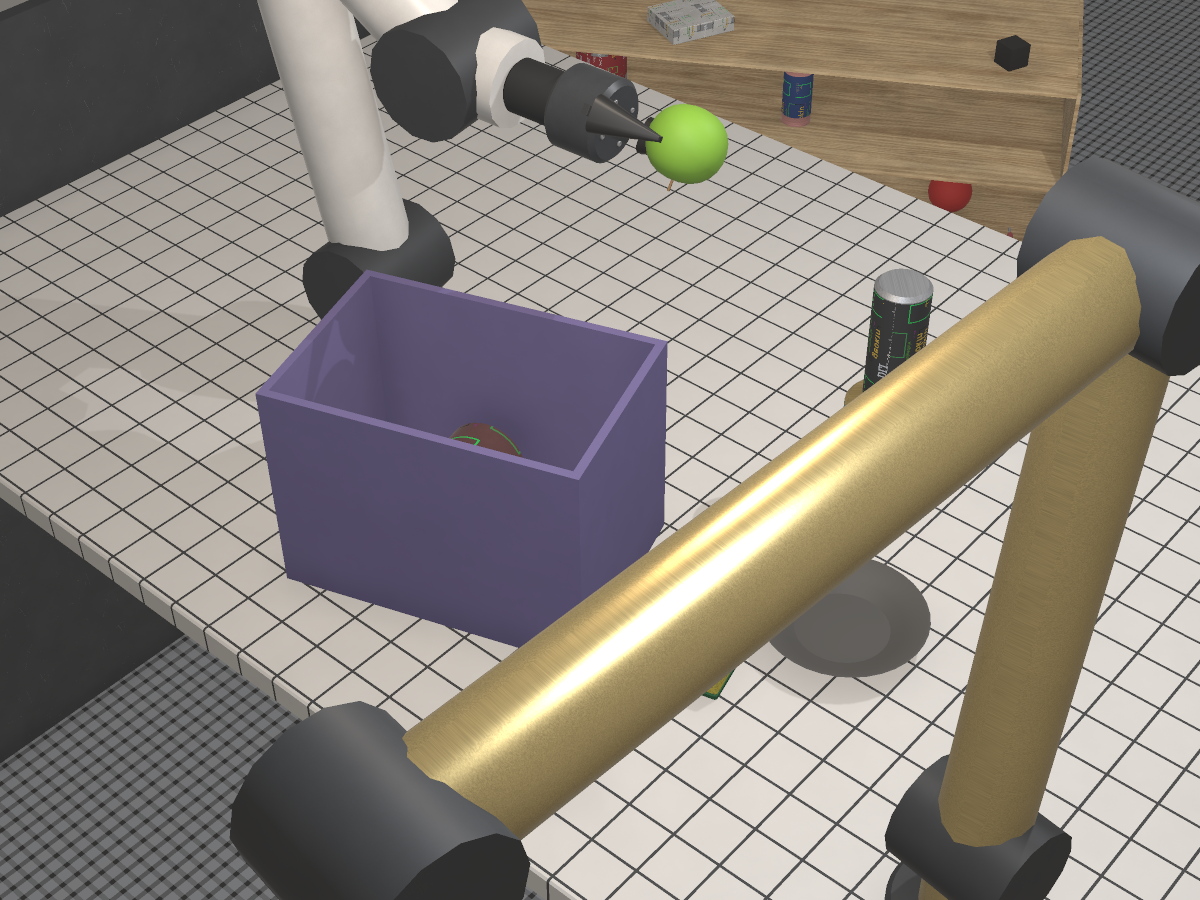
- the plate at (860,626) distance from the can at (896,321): 0.3 m
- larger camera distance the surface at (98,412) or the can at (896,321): The surface at (98,412)
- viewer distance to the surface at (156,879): 2.4 m
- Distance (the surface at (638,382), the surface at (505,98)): 0.3 m
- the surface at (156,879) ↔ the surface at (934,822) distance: 1.4 m
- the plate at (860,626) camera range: 1.6 m
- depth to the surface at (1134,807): 1.5 m
